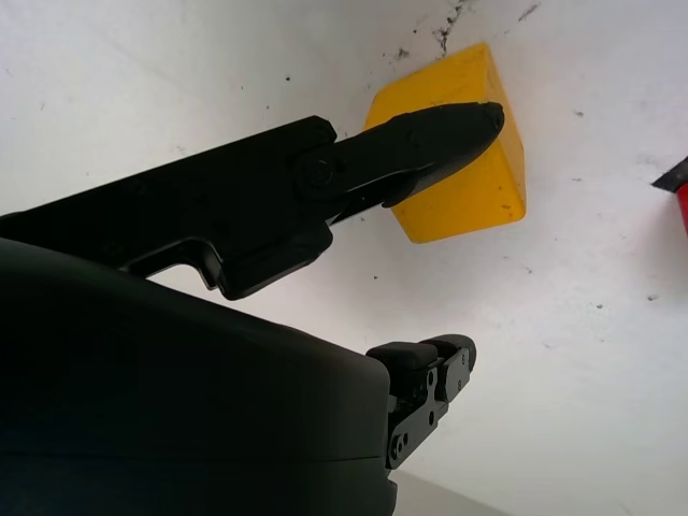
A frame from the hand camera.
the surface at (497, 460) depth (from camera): 0.481 m.
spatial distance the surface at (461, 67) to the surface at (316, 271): 0.183 m.
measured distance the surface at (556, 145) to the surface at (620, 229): 0.057 m.
